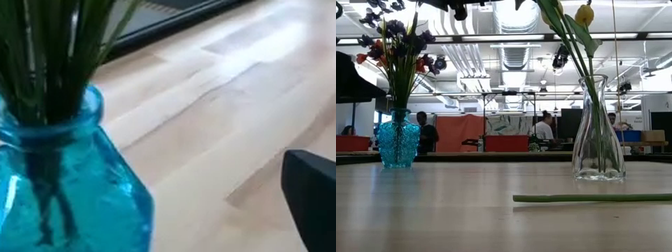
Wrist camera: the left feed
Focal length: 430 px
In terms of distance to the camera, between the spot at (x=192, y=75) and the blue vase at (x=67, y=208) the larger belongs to the spot at (x=192, y=75).
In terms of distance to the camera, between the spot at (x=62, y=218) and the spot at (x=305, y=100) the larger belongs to the spot at (x=305, y=100).
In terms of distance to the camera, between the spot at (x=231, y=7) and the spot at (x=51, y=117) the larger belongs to the spot at (x=231, y=7).
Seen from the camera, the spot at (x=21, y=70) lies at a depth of 5.3 inches.
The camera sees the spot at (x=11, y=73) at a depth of 5.3 inches.
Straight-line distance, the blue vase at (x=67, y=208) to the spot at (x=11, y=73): 2.2 inches.
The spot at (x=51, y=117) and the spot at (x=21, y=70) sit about 0.9 inches from each other.
